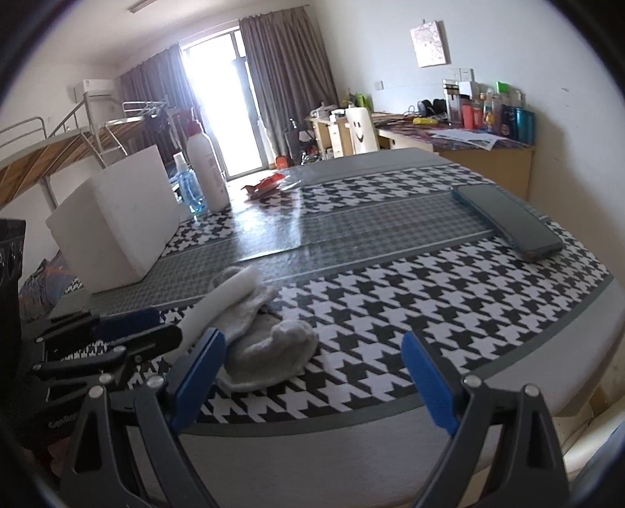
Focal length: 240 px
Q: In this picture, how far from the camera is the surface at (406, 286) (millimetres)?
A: Close to 175 millimetres.
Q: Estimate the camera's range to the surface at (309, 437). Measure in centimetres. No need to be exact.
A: Its depth is about 10 centimetres.
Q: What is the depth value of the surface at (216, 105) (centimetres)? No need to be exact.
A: 293 centimetres from the camera.
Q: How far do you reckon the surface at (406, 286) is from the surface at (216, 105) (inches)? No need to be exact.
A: It's about 161 inches.
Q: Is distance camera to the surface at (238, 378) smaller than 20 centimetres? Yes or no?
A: Yes
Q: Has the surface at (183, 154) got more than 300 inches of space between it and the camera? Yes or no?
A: No
